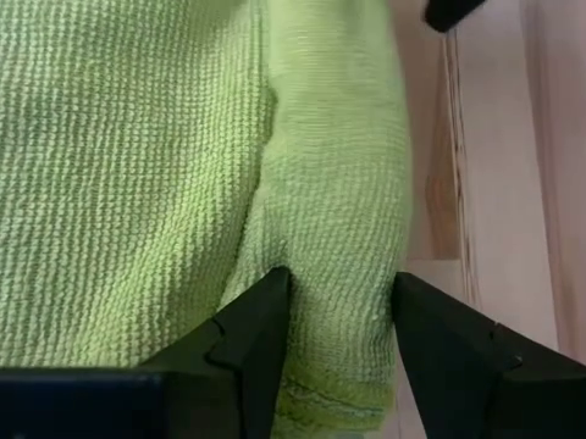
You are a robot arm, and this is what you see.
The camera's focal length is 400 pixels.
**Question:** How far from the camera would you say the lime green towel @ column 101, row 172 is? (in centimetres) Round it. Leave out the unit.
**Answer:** 11

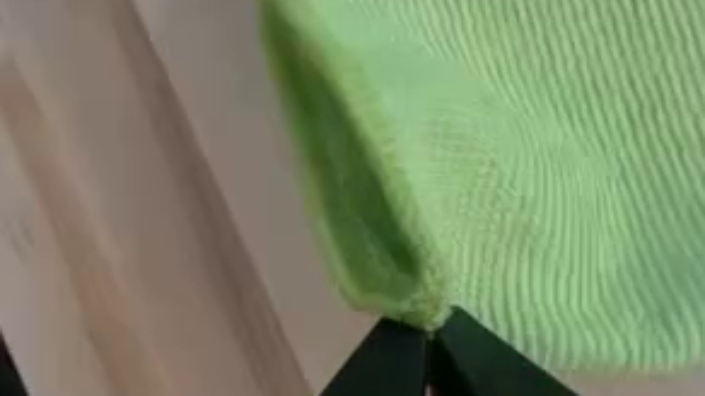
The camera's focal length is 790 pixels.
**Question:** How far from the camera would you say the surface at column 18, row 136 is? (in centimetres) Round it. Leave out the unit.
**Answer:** 22

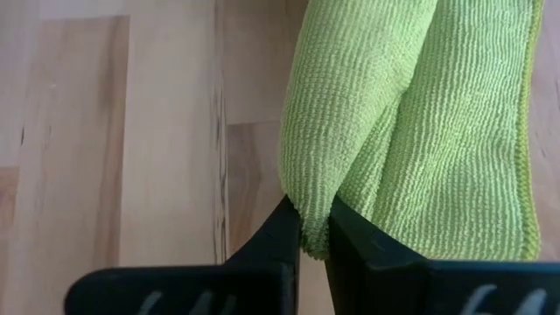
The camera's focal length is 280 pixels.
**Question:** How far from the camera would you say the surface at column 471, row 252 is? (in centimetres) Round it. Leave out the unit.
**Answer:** 11

